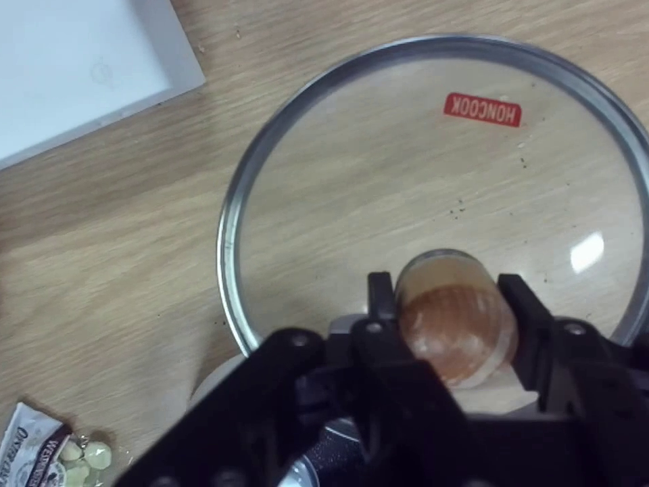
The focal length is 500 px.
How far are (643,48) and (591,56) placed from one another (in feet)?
0.112

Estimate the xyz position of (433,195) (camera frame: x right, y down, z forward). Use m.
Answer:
(0.071, -0.031, 0.320)

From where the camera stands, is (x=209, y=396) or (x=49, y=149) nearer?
(x=209, y=396)

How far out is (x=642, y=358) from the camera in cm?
11.3

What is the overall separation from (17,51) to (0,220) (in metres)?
0.130

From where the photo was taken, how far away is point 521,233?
0.321 meters

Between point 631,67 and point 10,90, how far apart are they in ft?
1.158

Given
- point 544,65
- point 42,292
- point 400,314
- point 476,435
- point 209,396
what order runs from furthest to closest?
point 42,292 → point 544,65 → point 400,314 → point 209,396 → point 476,435

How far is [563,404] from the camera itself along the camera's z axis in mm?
104

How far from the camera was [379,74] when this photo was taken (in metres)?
0.180

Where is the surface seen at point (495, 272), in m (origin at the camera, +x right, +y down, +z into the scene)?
(0.115, 0.020, 0.328)

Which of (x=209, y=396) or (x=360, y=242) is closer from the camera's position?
(x=209, y=396)

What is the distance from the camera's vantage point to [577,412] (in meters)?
0.091

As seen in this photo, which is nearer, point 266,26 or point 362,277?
point 266,26

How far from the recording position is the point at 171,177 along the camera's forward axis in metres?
0.327

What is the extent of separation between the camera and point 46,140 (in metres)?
0.266

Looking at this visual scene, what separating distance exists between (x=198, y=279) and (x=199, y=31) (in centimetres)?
15.7

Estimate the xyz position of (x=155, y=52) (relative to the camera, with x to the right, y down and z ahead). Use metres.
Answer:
(-0.082, -0.094, 0.251)

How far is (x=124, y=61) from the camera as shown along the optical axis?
0.250 m

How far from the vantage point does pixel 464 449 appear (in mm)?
75

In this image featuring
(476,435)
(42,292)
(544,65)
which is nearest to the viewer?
(476,435)

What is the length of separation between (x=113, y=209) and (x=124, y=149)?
40 millimetres

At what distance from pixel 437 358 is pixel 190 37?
25.4 cm
